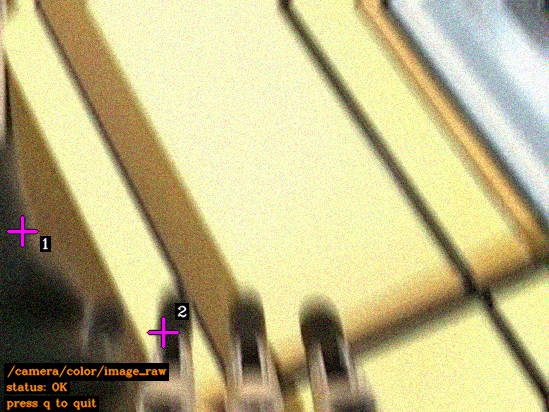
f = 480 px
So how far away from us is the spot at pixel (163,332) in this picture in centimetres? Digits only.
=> 16.5
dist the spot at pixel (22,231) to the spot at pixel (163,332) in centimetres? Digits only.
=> 11.3
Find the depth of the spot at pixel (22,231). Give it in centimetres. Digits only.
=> 5.9
